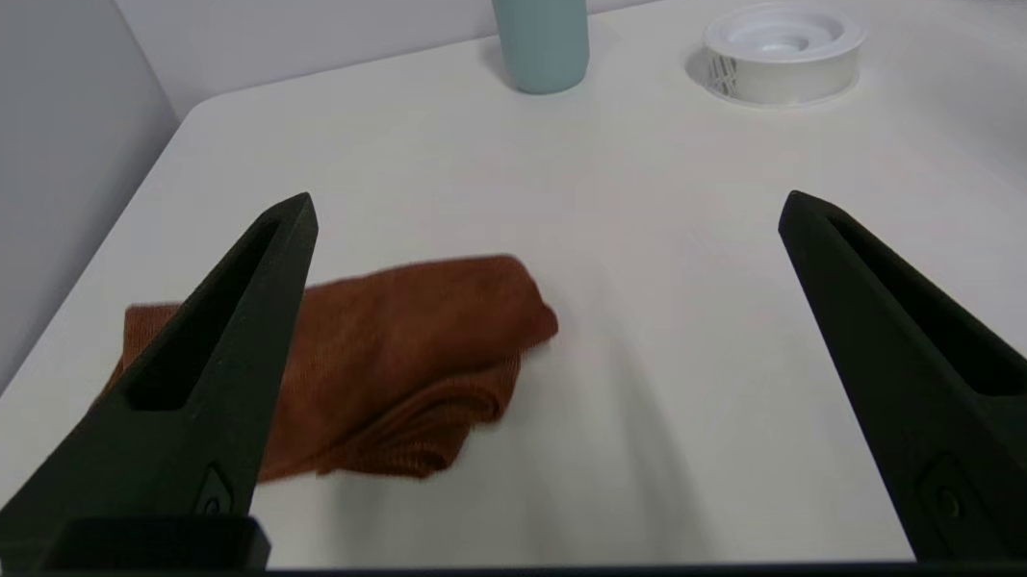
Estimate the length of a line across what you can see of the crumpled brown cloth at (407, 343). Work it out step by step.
Real size ~ 9.3 cm
Opposite edges: (406, 266), (409, 476)
Size in pixels = sqrt((409 - 406)**2 + (476 - 266)**2) = 210 px
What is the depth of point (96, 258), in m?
0.41
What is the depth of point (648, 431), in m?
0.24
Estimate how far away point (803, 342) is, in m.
0.26
